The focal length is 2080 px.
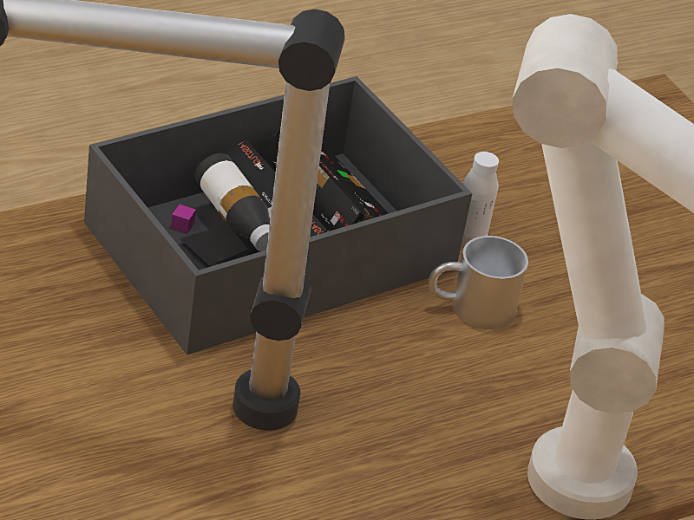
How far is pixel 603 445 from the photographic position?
223.0 cm

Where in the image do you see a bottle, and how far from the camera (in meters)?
(481,195), 2.557 meters

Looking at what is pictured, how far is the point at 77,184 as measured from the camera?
3.758 metres

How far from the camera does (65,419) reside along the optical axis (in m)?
2.285

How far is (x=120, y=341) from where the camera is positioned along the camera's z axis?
239.4cm

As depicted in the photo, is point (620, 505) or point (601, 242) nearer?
point (601, 242)

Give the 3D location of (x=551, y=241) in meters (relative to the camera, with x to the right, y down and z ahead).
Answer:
(0.259, -0.024, 2.642)

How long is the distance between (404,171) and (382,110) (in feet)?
0.268

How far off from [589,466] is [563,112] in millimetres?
468

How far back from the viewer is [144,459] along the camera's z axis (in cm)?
225.4

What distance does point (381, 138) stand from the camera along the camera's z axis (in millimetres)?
2628

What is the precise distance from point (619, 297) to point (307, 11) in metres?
0.428

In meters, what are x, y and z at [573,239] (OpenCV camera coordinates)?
(0.226, -0.020, 2.073)

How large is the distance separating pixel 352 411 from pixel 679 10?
7.730ft

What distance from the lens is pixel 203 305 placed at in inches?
92.61

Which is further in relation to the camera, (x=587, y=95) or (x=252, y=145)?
(x=252, y=145)

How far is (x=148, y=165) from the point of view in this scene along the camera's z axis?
2536mm

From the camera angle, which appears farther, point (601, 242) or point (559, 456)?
point (559, 456)
